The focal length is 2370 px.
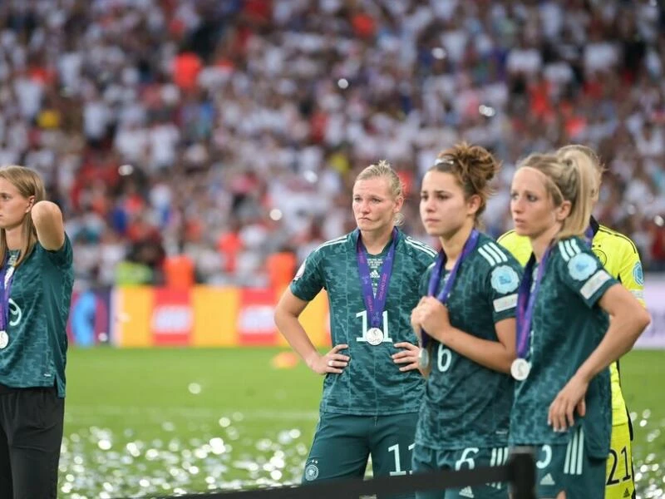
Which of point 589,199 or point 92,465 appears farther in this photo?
point 92,465

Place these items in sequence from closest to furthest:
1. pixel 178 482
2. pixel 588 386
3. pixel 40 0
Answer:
pixel 588 386
pixel 178 482
pixel 40 0

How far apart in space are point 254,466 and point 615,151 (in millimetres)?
22795

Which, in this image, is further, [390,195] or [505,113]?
[505,113]

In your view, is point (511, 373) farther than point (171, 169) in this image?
No

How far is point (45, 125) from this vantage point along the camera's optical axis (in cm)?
5066

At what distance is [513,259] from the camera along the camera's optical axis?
406 inches

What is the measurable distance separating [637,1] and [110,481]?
101 ft

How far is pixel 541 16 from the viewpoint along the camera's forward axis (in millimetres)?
49250

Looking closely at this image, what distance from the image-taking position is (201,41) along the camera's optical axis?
54.2m

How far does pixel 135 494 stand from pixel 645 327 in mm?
9645

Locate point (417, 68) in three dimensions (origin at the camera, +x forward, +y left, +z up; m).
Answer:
(49.16, -1.77, 3.75)

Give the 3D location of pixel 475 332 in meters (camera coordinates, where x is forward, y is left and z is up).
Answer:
(10.30, -0.62, -0.36)

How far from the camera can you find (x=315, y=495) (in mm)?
8305

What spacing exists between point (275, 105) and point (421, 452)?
39.3 m

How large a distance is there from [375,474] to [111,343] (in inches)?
1188

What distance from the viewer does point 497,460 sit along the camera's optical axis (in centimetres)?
1007

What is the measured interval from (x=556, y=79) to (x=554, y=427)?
38.3 meters

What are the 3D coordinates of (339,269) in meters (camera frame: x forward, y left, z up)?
(12.70, -0.04, -0.10)

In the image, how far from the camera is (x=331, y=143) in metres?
48.1

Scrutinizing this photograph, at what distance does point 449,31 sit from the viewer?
1961 inches

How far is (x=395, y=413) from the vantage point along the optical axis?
12297 millimetres

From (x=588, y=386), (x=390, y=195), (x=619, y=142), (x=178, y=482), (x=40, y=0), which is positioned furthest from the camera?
(x=40, y=0)
